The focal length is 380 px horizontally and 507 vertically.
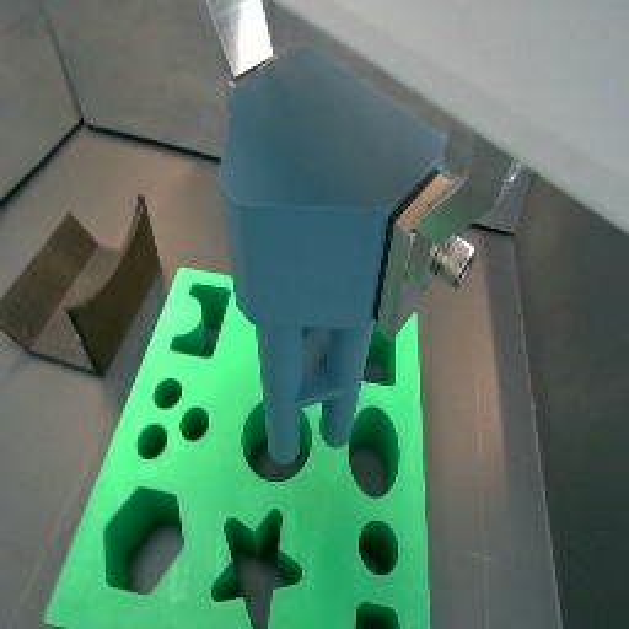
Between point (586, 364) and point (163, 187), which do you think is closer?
point (586, 364)

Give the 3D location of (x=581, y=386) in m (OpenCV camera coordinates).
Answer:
(0.233, 0.046, 0.324)

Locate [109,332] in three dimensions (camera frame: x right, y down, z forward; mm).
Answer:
(-188, 13, 362)

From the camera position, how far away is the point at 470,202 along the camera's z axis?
0.326ft

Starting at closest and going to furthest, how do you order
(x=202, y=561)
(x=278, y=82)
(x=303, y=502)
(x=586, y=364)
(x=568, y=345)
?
(x=278, y=82), (x=202, y=561), (x=303, y=502), (x=586, y=364), (x=568, y=345)

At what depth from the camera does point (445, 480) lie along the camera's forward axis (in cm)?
32.9

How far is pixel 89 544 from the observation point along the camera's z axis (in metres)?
0.24

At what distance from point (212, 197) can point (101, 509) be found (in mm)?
331

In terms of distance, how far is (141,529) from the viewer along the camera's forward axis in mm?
287

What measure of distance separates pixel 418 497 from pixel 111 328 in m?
0.29

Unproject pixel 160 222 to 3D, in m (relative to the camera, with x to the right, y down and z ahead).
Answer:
(-0.183, -0.087, 0.478)

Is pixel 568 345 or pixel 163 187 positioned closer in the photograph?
pixel 568 345

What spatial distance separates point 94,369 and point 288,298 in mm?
299

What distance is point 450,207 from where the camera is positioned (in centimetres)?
10.4

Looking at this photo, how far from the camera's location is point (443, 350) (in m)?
0.40

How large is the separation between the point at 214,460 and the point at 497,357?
0.29 metres

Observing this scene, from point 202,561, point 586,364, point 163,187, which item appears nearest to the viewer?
point 202,561

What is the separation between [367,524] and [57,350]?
313mm

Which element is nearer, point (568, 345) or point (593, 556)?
point (593, 556)

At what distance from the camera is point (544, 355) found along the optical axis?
377 mm

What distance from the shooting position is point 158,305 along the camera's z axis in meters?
0.41

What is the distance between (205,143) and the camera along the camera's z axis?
54.3cm
